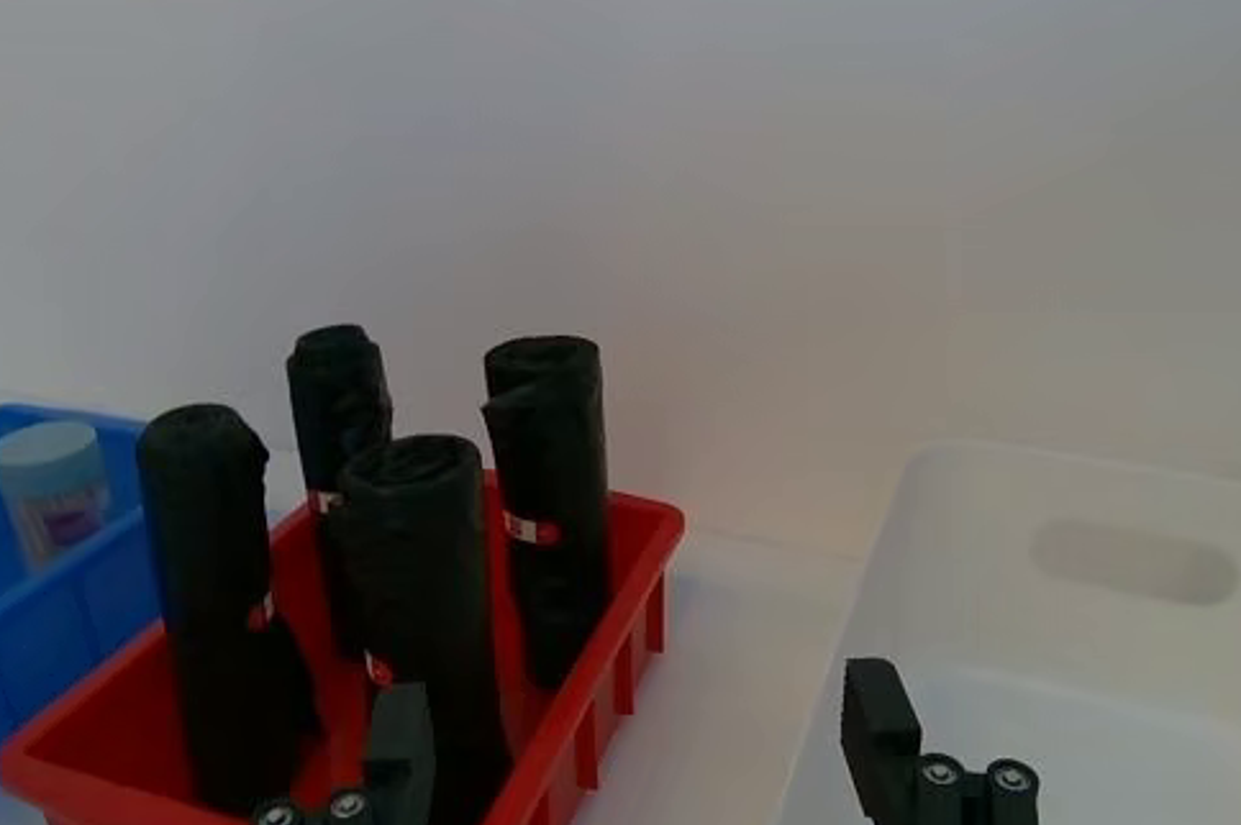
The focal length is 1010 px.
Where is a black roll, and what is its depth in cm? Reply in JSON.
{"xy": [547, 424], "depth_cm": 40.0}
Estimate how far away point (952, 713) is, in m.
0.443
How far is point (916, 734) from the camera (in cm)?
14.8
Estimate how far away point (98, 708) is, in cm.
36.3
